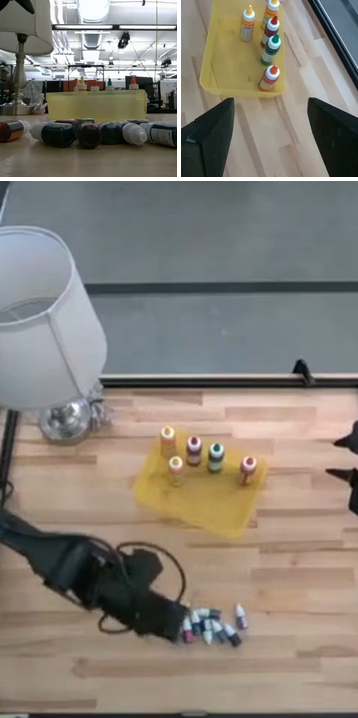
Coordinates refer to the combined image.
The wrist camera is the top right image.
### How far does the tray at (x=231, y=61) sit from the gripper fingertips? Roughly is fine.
Around 375 millimeters, I'd say.

